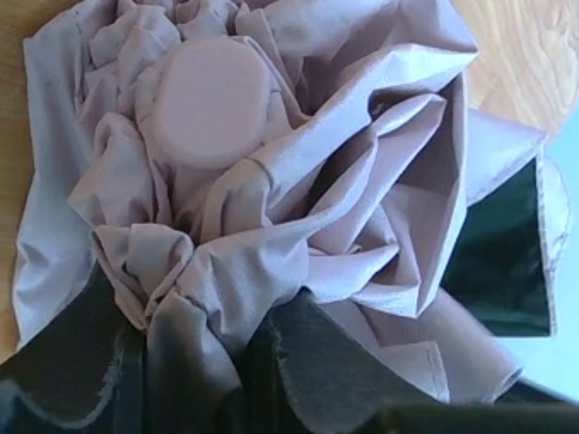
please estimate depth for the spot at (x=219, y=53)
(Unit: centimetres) 11.4 cm or so.
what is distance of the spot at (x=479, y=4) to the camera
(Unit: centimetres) Approximately 29.7 cm.
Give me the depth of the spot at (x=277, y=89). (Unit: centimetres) About 11.9 cm from the camera.
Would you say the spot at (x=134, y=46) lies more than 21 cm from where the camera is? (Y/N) N
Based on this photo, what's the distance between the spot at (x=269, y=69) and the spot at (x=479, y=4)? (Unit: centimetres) It comes to 20.7 cm.
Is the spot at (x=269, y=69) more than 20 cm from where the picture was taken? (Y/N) N
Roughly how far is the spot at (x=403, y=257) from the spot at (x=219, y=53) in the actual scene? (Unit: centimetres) They're about 4.9 cm apart.
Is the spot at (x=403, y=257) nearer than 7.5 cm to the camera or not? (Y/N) N
